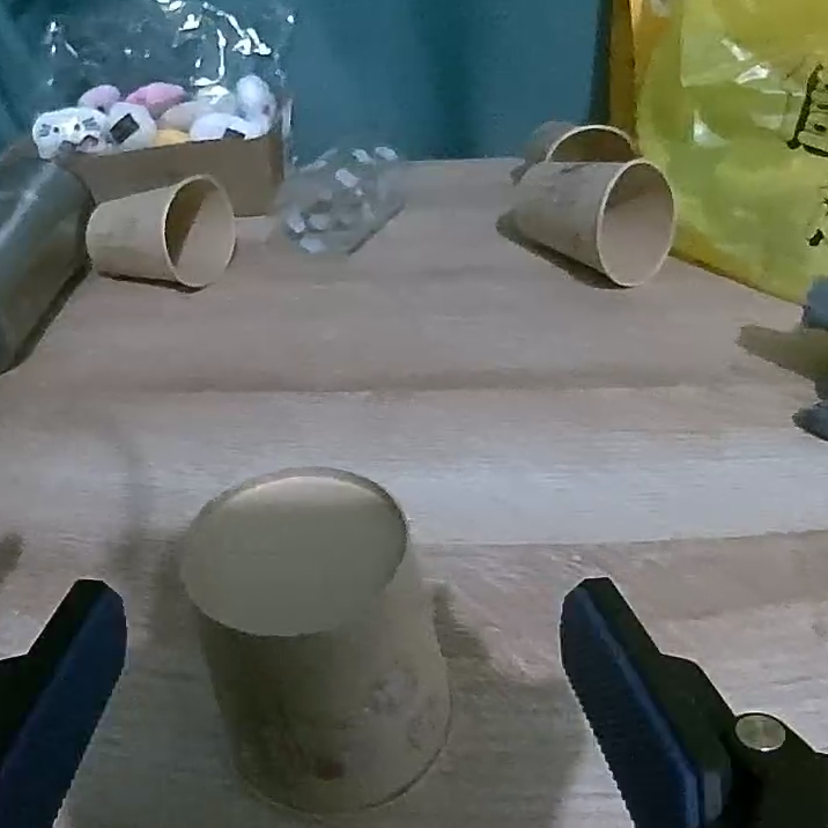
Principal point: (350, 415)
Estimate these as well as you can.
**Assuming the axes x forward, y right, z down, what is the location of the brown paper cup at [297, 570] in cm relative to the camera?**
(15.1, -1.1, 3.8)

